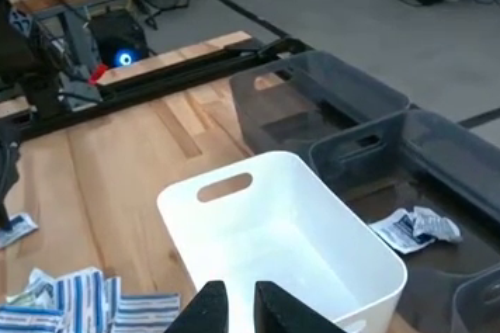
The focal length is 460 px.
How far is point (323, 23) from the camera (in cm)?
331.8
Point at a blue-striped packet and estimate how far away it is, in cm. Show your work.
Pixel: (79, 292)
Edges: (62, 310), (104, 304)
Apparent size = √((104 − 62)² + (310 − 304)²) = 42 px
Real size ≈ 4.0 cm
Distance from the camera = focal length × real size / apparent size = 460 × 4.0 / 42 = 43.8 cm
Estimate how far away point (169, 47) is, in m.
3.305
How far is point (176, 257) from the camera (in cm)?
46.7
